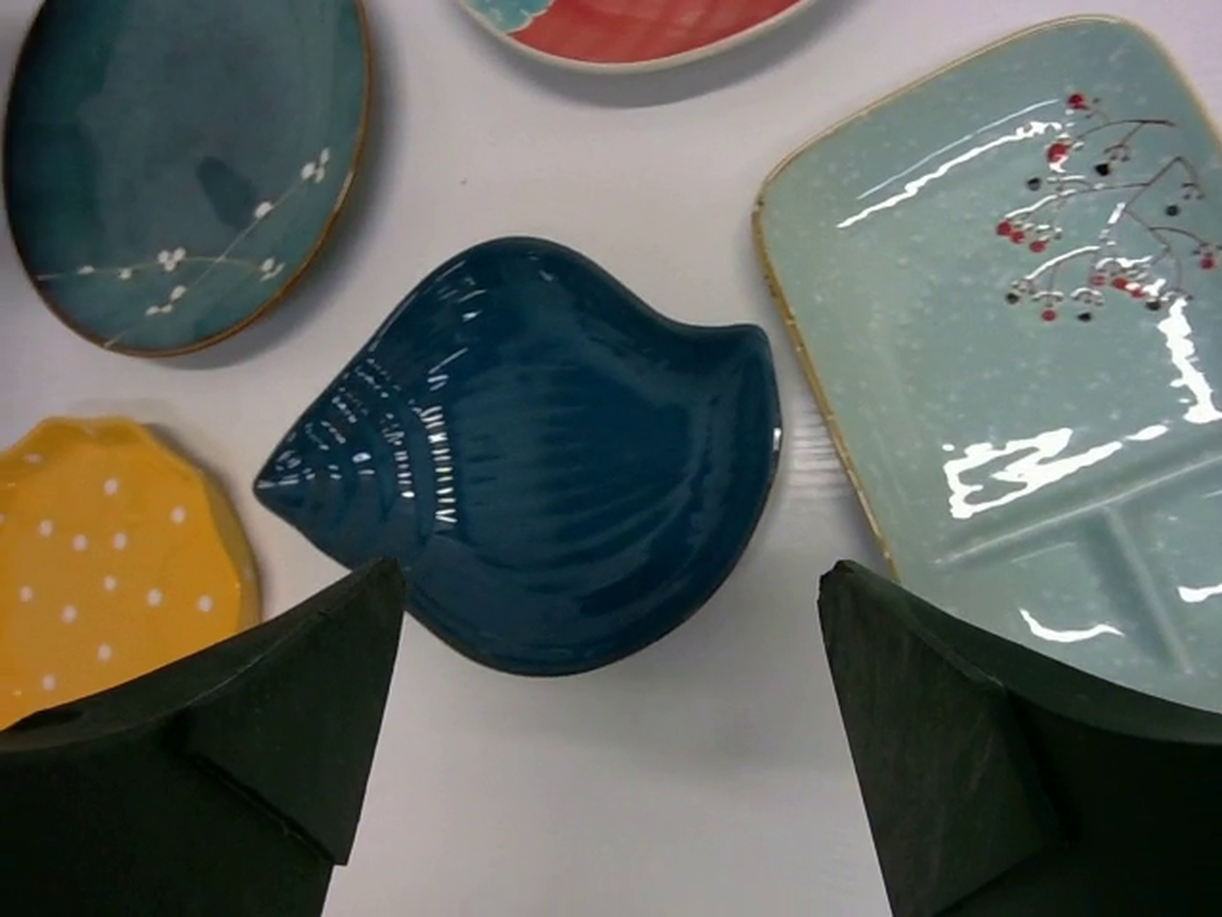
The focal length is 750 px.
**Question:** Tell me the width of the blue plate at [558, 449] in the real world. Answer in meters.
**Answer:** Maybe 0.157 meters.

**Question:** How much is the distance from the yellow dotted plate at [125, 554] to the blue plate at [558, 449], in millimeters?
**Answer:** They're about 236 millimeters apart.

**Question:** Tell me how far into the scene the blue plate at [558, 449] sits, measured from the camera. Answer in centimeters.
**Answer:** Roughly 28.5 centimeters.

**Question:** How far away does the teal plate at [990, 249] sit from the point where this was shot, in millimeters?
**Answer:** Estimated at 252 millimeters.

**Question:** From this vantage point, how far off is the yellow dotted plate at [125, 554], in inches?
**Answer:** Somewhere near 14.2 inches.

